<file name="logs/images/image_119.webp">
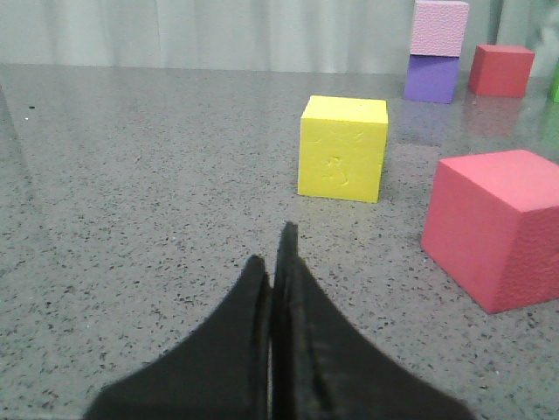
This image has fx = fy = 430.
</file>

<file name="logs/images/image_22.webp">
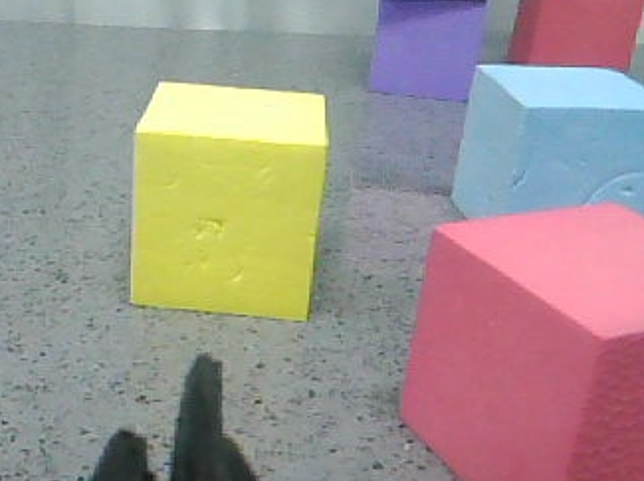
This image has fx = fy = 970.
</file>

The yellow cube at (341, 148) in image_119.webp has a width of 6.1 centimetres.
